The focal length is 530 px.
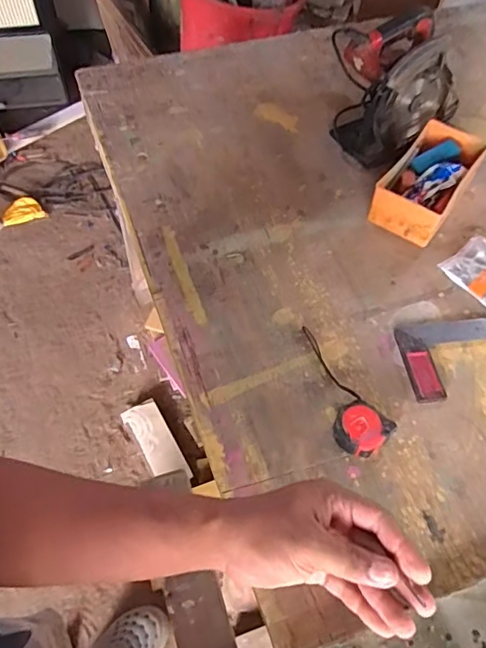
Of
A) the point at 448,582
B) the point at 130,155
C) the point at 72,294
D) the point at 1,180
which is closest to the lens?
the point at 448,582

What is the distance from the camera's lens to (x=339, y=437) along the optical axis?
2.293 feet

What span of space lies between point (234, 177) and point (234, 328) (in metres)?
0.349

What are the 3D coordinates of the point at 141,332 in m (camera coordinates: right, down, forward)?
(-0.339, 0.027, 1.772)

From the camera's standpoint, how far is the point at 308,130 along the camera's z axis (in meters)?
1.102

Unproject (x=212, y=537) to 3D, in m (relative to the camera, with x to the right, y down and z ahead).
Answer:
(-0.023, 0.159, 0.403)

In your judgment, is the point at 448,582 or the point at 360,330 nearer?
the point at 448,582

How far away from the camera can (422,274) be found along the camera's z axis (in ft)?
2.959

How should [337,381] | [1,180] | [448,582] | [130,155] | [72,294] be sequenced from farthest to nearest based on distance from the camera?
[1,180], [72,294], [130,155], [337,381], [448,582]

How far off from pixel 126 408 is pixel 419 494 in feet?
3.690

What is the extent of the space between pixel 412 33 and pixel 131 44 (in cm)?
183.6

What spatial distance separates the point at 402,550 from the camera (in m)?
0.391

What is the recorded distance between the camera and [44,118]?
243.2cm

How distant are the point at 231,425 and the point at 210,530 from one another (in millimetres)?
333

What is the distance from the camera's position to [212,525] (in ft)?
1.324

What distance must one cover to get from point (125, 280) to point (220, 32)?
3.235 feet

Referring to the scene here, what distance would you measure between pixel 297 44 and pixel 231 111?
330 mm

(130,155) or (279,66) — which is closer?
(130,155)

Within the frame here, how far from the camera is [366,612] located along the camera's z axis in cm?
39.7

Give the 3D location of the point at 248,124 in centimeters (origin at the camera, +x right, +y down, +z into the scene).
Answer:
(1.1, -42.0, 110.5)

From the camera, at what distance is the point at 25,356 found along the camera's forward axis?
1.784 metres

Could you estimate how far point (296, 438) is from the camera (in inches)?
28.65

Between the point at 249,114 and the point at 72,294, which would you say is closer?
the point at 249,114
